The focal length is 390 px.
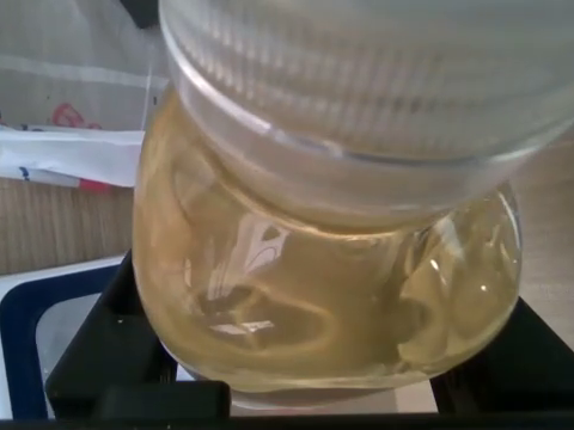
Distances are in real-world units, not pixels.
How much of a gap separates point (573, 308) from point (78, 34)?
0.464 meters

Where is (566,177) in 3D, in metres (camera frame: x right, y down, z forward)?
(0.251, -0.034, 0.371)

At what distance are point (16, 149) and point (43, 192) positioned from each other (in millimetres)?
34

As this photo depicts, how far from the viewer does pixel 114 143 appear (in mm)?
195

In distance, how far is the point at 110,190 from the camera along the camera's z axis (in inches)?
9.34

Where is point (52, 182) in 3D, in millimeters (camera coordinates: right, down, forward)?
(-133, -19, 209)

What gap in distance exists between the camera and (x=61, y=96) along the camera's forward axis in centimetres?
23.9

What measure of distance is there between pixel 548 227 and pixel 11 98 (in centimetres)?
44.3

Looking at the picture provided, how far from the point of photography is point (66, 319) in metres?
0.156

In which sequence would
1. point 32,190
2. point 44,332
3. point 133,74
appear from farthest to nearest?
point 133,74
point 32,190
point 44,332

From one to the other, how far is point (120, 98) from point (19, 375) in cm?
19.6

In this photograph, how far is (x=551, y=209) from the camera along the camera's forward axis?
14.87 inches

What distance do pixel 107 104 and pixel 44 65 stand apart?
0.044 metres

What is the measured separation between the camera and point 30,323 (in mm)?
147

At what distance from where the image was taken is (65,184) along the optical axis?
215 mm

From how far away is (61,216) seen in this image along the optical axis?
214 millimetres

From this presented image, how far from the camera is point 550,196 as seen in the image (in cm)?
37.8

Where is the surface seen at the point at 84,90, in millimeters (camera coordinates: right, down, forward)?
(-136, -84, 250)

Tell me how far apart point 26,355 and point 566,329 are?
429 mm

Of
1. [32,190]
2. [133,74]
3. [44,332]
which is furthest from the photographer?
[133,74]

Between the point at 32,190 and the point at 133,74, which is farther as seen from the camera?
the point at 133,74

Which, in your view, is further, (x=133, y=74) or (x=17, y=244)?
(x=133, y=74)
